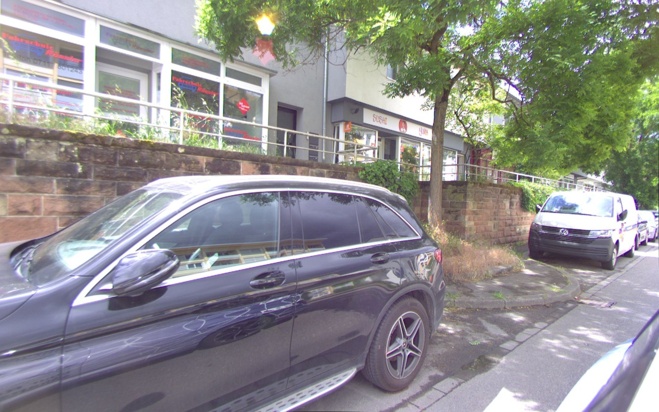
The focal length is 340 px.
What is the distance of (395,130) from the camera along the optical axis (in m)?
13.2

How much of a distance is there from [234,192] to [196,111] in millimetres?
2861

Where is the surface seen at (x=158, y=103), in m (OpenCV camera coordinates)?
(-2.01, -1.14, 4.10)

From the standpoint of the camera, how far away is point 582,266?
28.3 ft

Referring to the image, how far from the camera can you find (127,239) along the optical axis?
2504mm

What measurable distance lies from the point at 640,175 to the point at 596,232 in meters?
26.7

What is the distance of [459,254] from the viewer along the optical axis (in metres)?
6.71

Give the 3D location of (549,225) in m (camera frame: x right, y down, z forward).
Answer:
(5.92, 0.59, 8.99)

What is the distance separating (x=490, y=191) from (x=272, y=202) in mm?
9039

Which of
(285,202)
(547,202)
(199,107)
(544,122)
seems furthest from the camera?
(547,202)

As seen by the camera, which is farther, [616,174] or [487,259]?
[616,174]

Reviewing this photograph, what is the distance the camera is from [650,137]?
82.5 feet

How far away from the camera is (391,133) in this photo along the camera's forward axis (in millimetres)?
13464

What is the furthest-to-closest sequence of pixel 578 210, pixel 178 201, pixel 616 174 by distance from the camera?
pixel 616 174 → pixel 578 210 → pixel 178 201

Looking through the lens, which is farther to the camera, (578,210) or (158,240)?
(578,210)

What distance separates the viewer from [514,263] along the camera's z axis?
6.99 meters

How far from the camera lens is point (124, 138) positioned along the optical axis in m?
3.70

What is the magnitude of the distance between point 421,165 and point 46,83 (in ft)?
28.8

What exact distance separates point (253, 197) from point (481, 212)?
8707 millimetres

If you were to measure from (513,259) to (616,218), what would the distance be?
3.59 meters

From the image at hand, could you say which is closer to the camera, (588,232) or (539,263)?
(539,263)

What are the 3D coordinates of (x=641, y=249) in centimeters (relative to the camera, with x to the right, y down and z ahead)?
(1156, 166, 1244)

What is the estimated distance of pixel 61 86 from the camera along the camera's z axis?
11.4ft
